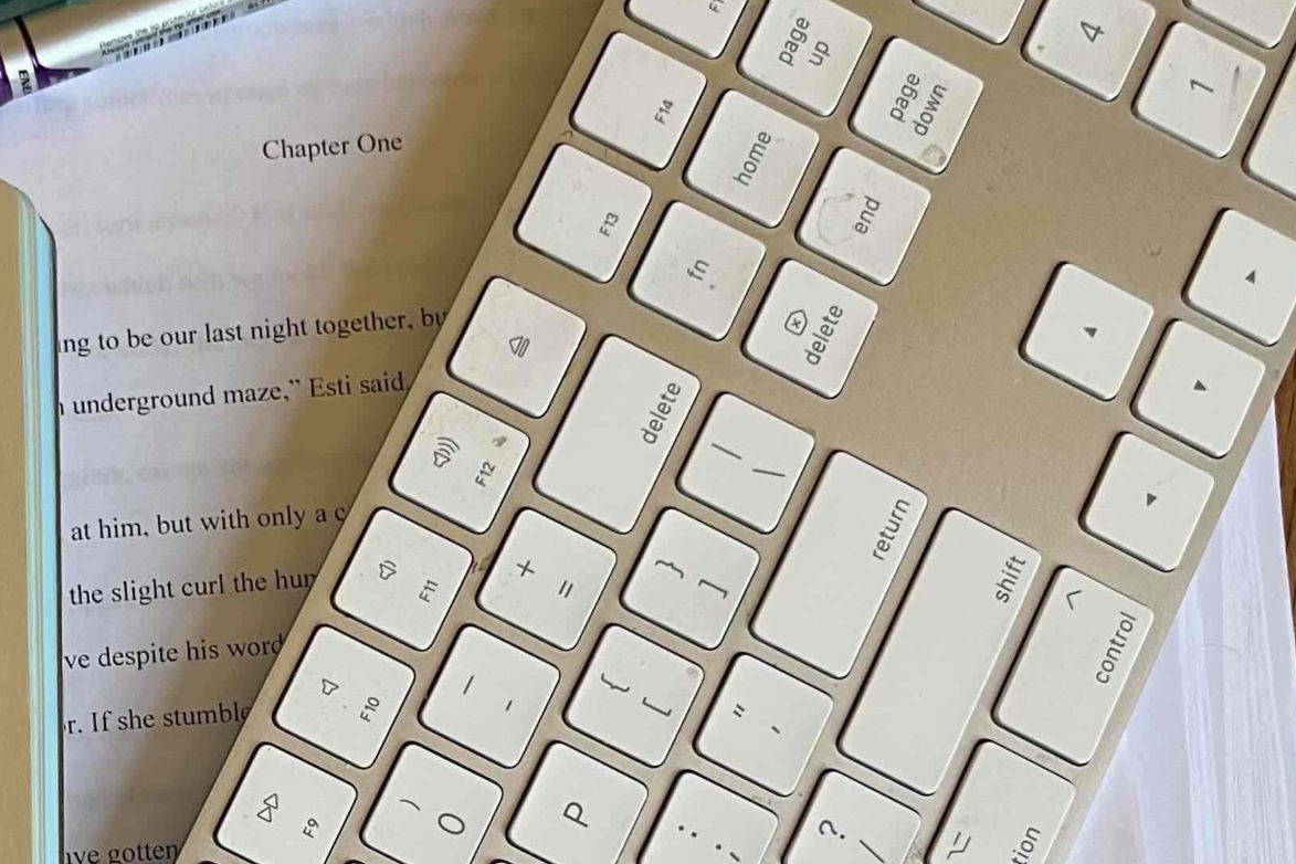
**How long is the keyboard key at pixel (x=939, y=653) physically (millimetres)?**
37 mm, roughly.

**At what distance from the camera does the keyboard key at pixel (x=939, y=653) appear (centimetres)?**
40.0 cm from the camera.

